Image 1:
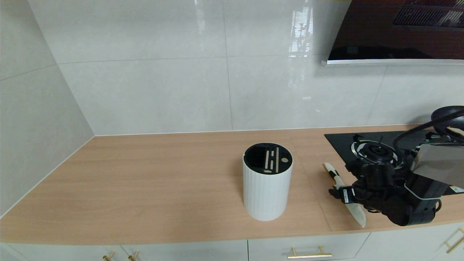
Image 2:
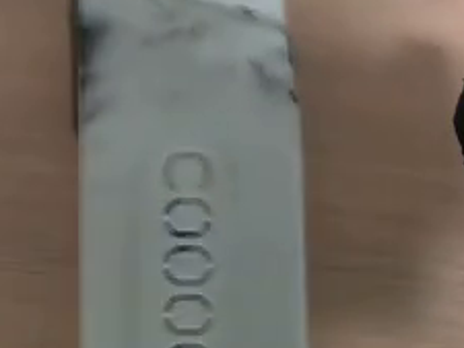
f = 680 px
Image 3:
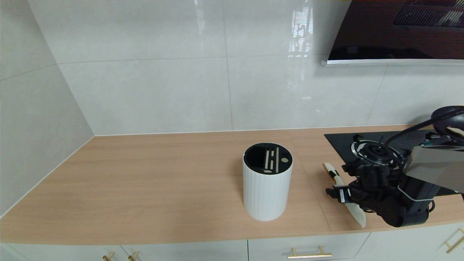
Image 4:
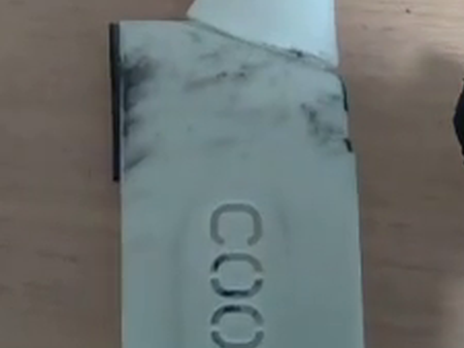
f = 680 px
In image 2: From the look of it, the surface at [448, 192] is 6.0in from the camera.
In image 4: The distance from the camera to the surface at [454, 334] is 5.5in.
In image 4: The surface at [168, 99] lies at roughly 4.7in from the camera.
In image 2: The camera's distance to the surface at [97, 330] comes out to 4.8in.
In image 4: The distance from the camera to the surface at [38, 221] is 5.3in.
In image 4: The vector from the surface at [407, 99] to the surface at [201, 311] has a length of 2.6in.
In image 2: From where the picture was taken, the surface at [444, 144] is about 6.0in away.
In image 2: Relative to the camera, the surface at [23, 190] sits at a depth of 5.5in.
